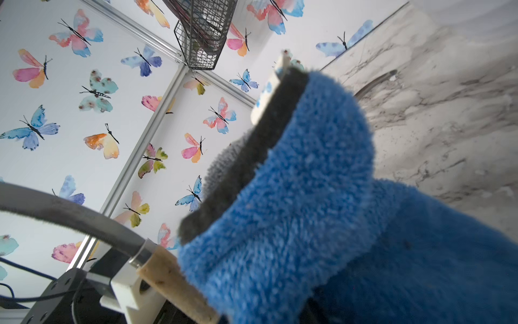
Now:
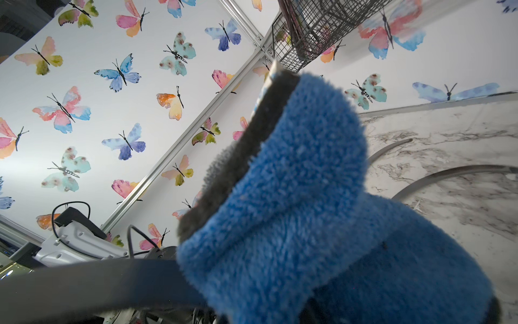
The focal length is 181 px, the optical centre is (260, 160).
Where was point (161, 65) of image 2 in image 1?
[81, 107]
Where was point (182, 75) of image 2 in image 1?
[108, 111]
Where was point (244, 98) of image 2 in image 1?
[183, 115]
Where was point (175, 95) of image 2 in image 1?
[106, 134]
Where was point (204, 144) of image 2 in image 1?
[153, 173]
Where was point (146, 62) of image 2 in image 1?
[61, 109]
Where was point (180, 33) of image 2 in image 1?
[94, 71]
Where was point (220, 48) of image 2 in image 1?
[142, 74]
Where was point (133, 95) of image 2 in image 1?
[55, 147]
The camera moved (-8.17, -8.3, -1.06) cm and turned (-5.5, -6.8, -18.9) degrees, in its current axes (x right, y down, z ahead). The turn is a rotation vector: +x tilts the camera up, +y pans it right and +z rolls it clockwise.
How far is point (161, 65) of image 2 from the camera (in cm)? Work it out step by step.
Same point in image 1: (81, 107)
Lens distortion: small, but non-square pixels can throw off triangulation
Estimated depth ≈ 68.8 cm
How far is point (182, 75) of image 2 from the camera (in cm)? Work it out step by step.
Same point in image 1: (108, 111)
Lens distortion: small, but non-square pixels can throw off triangulation
Estimated depth ≈ 71.0 cm
